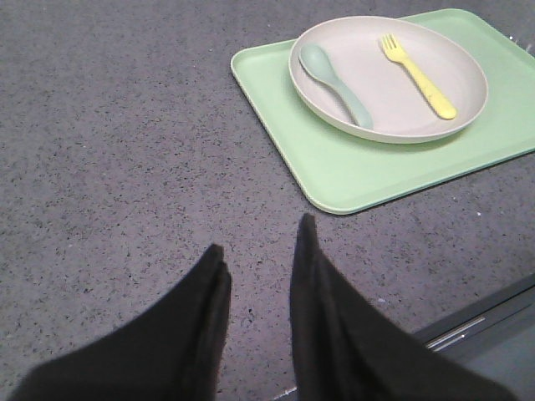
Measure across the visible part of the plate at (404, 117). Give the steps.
Real size ≈ 22.0 cm
Edge pixels: (289, 64), (487, 96)
Apparent size = √((487 - 289)² + (96 - 64)²) = 201 px
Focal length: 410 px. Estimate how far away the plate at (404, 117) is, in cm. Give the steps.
Distance from the camera = focal length × real size / apparent size = 410 × 22.0 / 201 = 44.9 cm
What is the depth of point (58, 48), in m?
0.524
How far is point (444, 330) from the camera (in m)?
0.312
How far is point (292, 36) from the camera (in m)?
0.567
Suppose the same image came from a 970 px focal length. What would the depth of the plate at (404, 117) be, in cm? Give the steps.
Distance from the camera = focal length × real size / apparent size = 970 × 22.0 / 201 = 106.2 cm
